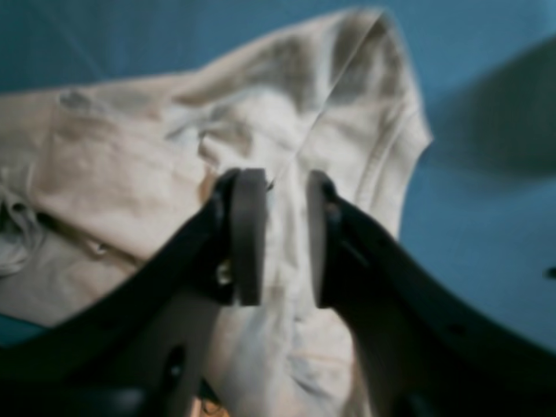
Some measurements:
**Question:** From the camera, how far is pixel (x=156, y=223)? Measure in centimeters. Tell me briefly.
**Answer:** Pixel (x=156, y=223) sits about 19.3 centimeters away.

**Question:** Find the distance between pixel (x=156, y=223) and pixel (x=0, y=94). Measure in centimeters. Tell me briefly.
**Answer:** Somewhere around 18.6 centimeters.

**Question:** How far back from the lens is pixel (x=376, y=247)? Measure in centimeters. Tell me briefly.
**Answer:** Looks like 7.7 centimeters.

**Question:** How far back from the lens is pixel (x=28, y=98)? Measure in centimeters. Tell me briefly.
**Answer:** Roughly 24.0 centimeters from the viewpoint.

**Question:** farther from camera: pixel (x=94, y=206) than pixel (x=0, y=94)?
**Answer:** Nope

